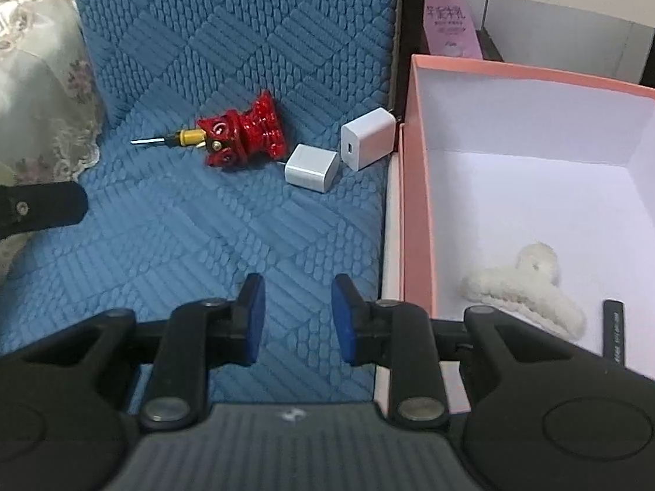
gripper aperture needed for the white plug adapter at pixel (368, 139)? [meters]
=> 0.064 m
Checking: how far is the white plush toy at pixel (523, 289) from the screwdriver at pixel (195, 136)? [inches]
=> 14.5 in
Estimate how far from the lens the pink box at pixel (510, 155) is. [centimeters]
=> 42.2 cm
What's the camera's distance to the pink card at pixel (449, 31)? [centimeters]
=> 104.5 cm
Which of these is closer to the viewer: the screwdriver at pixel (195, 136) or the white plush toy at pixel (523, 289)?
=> the white plush toy
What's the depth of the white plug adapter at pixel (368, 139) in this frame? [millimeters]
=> 424 mm
